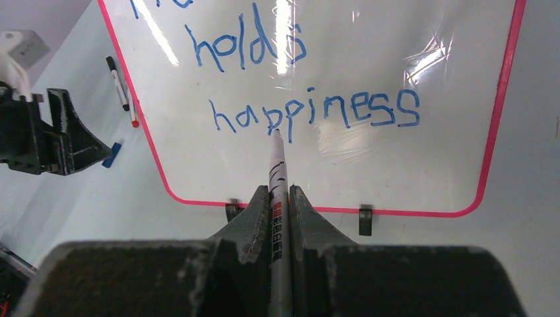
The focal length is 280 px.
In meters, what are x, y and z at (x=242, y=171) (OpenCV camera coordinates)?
(-0.045, 0.013, 0.318)

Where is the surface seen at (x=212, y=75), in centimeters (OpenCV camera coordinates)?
(-6.7, -8.2, 27.4)

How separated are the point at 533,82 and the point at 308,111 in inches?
10.69

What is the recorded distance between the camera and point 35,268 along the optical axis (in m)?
0.420

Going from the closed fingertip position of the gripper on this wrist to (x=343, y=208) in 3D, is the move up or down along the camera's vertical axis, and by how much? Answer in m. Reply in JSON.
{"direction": "down", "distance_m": 0.035}

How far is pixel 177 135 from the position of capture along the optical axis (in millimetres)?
318

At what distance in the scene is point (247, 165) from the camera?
312 mm

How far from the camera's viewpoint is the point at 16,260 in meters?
0.432

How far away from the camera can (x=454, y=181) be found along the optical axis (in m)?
0.260

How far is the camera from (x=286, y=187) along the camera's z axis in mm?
133

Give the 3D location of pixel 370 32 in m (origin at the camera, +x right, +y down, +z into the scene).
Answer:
(0.069, -0.100, 0.223)

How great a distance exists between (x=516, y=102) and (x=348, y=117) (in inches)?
8.47

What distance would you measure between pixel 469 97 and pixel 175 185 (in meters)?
0.321

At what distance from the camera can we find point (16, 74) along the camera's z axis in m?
0.294

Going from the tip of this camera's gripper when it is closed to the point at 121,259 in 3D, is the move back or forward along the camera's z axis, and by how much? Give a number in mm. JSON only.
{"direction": "back", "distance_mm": 117}

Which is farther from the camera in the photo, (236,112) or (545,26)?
(545,26)

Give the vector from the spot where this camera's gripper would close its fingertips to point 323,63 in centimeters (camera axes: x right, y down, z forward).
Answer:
(3.6, -10.0, 9.3)

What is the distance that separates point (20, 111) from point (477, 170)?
45.8cm

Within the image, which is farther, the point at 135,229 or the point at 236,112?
the point at 135,229

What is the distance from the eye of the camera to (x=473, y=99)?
22.4 cm

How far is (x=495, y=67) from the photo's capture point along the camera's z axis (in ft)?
0.692

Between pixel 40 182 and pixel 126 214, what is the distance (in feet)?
0.666

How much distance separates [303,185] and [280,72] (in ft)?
0.393

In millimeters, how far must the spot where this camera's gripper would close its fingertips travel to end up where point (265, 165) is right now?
158

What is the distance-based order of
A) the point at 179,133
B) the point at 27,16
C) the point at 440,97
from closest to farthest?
the point at 440,97
the point at 179,133
the point at 27,16

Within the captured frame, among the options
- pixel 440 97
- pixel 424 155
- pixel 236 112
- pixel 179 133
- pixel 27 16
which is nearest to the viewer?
pixel 440 97

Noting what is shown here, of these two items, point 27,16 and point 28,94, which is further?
point 27,16
